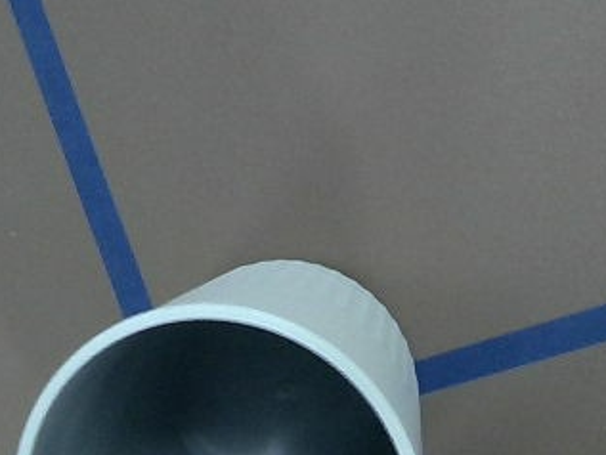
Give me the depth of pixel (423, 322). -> 9.8 inches
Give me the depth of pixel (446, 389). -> 9.8 inches
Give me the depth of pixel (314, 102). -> 9.7 inches
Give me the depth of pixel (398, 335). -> 9.2 inches
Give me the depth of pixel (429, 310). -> 9.7 inches
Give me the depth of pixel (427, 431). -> 9.9 inches
